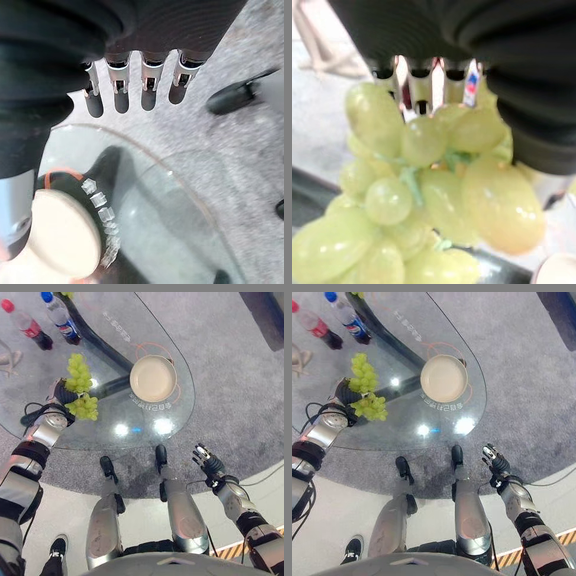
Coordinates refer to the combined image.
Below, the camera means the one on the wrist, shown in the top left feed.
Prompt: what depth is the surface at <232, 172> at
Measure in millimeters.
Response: 621

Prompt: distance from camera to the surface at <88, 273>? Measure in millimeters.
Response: 350

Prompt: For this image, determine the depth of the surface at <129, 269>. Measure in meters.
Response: 0.344

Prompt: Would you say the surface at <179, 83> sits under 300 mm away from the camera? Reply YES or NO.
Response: YES

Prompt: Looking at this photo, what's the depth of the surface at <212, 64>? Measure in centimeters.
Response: 57.7

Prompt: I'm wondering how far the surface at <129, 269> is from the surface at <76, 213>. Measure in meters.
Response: 0.150

